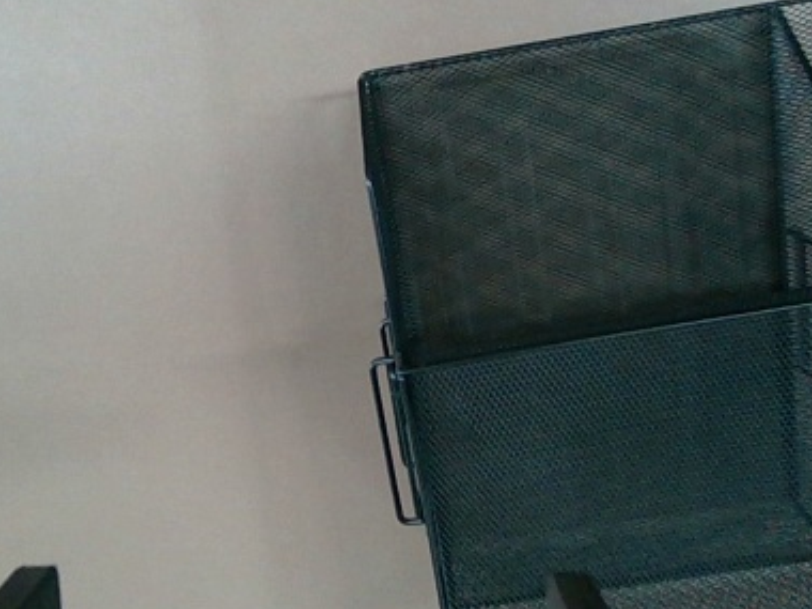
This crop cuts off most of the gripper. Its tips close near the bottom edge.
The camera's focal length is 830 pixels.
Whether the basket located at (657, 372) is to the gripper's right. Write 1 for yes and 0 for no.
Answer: 1
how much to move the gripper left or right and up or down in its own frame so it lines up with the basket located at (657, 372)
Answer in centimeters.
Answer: right by 20.2 cm, down by 3.5 cm
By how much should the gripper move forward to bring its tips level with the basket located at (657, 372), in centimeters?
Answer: around 36.6 cm
